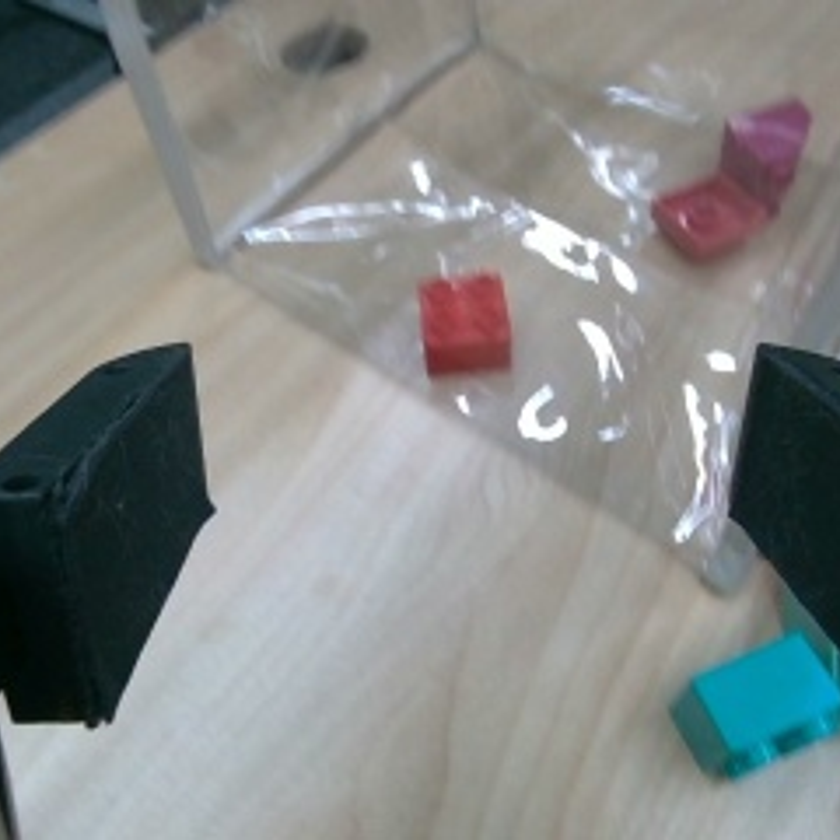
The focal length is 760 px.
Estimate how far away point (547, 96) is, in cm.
37.9
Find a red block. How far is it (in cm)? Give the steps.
Pixel: (467, 306)
Endpoints: (460, 279), (470, 370)
Span in the image = √((470 - 460)² + (370 - 279)²) = 92 px
Actual span ≈ 3.4 cm
Distance from the camera = focal length × actual span / span in the image = 760 × 3.4 / 92 = 28.1 cm
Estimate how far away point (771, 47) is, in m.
0.387
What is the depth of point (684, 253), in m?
0.309
